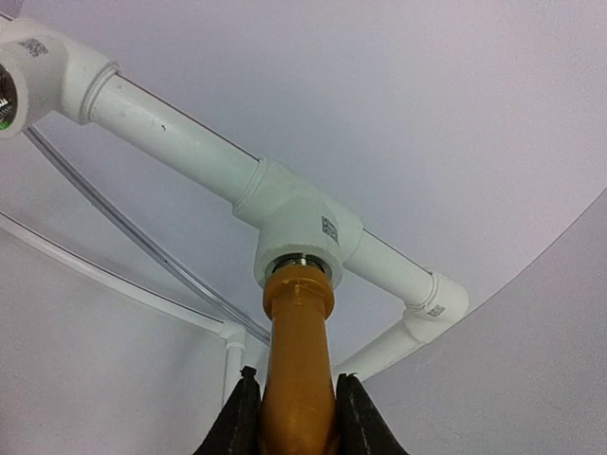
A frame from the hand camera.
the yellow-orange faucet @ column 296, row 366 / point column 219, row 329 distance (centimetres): 51.2
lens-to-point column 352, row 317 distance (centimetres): 59.2
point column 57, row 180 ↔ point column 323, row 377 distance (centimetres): 68.0
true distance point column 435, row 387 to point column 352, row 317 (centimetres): 20.4
